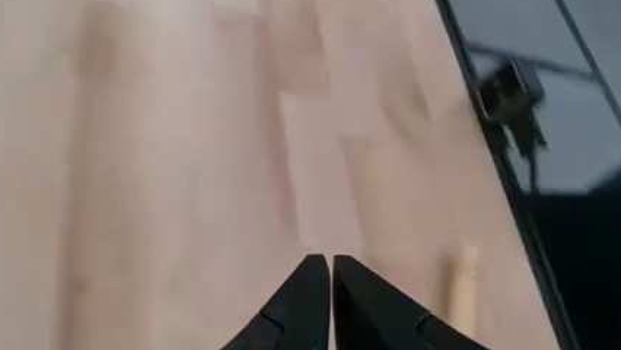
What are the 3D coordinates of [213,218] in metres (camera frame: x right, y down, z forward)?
(-0.061, 0.027, 0.293)

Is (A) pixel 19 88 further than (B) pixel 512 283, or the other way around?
(B) pixel 512 283

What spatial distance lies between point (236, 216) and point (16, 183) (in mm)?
128

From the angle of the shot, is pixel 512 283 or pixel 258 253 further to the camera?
pixel 512 283

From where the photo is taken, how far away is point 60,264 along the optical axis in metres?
0.24

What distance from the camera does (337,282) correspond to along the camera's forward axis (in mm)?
89

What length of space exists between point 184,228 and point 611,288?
37.3 centimetres

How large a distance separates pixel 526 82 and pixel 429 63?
0.09 meters

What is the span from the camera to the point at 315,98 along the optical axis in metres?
0.38

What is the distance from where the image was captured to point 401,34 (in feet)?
1.55

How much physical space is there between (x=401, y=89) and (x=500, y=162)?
10.9cm

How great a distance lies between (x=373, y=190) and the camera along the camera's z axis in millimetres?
355

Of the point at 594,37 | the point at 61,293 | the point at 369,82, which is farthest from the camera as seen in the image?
the point at 594,37

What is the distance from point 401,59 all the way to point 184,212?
26.5cm

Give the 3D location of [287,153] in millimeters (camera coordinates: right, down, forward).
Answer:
(-17, -15, 341)

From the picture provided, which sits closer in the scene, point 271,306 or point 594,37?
point 271,306

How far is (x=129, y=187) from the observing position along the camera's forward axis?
0.28 metres

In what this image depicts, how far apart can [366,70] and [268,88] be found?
0.10m

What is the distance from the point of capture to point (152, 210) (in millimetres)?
280

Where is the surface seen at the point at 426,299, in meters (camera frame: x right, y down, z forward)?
(0.079, 0.086, 0.325)

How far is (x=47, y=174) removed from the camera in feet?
0.87

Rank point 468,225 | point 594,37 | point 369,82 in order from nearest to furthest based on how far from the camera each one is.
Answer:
point 468,225
point 369,82
point 594,37

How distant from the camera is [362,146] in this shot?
373 mm
